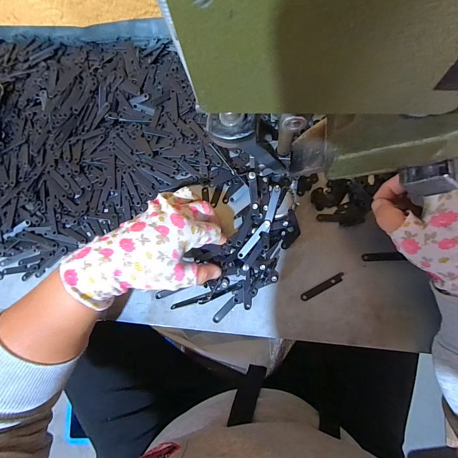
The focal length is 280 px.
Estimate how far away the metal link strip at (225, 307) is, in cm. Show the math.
Edge pixels: (237, 296), (213, 322)
Actual size ≈ 3.9 cm
Apparent size = √((237 - 213)² + (322 - 296)²) = 35 px
Depth = focal length · actual size / apparent size = 280 · 3.9 / 35 = 31.2 cm
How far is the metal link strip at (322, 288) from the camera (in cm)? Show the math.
Edge pixels: (300, 299), (344, 274)
Actual size ≈ 5.6 cm
Apparent size = √((344 - 300)² + (299 - 274)²) = 51 px
Depth = focal length · actual size / apparent size = 280 · 5.6 / 51 = 30.7 cm
